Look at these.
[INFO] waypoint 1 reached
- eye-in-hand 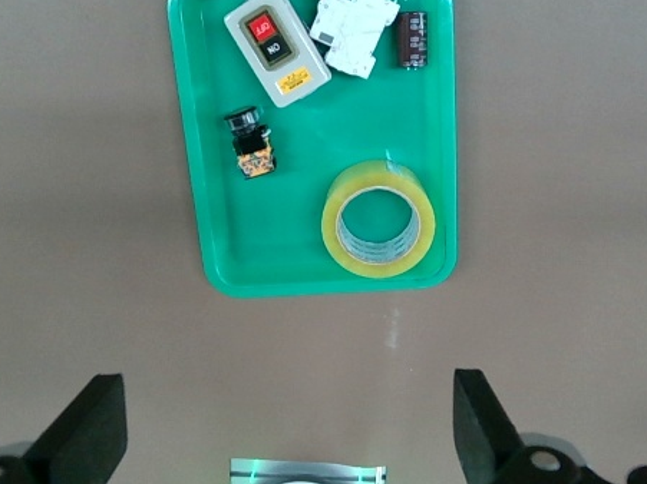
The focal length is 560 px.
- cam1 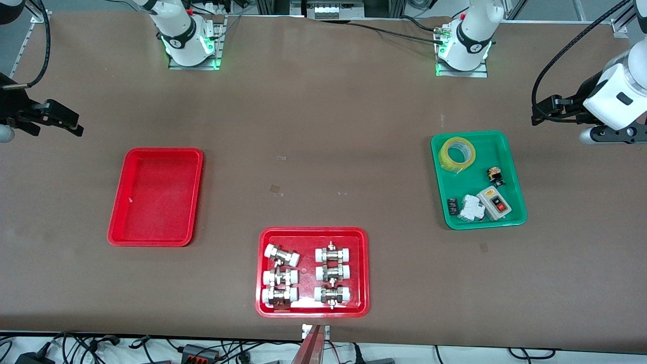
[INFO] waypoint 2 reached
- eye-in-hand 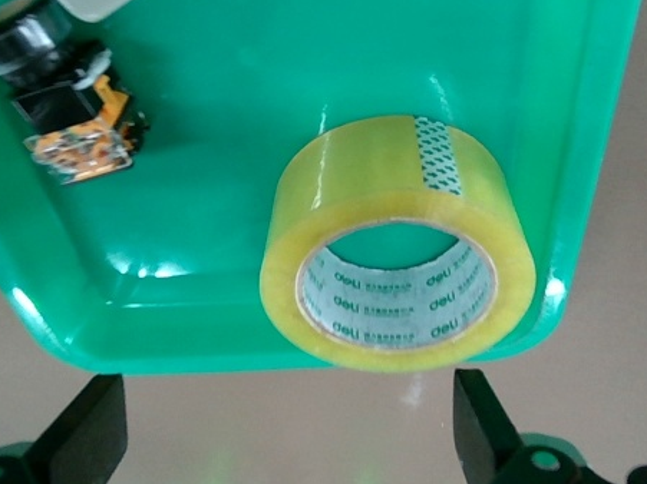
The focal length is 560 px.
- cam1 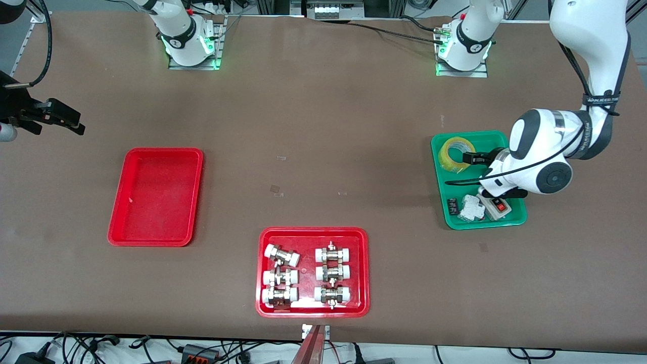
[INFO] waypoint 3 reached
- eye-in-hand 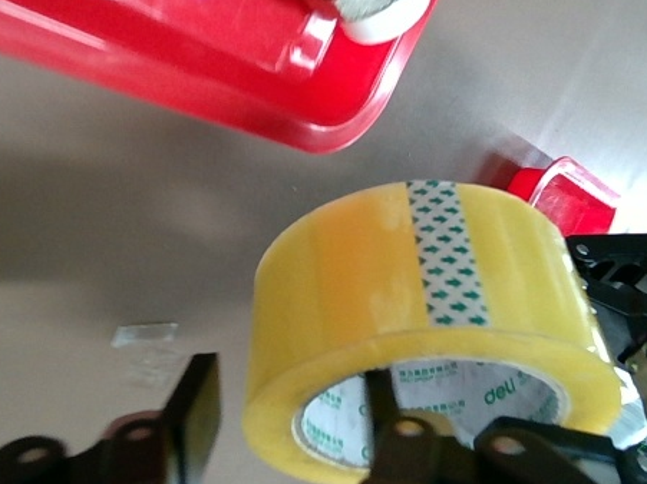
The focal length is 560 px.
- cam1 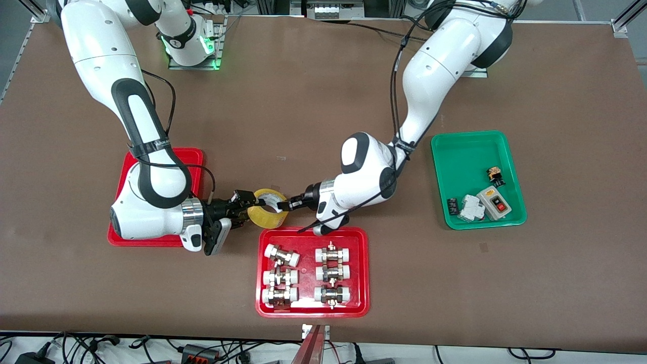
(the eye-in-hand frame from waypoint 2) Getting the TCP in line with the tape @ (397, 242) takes 45 mm right and 17 mm up.
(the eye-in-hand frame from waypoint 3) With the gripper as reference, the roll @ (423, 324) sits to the right.
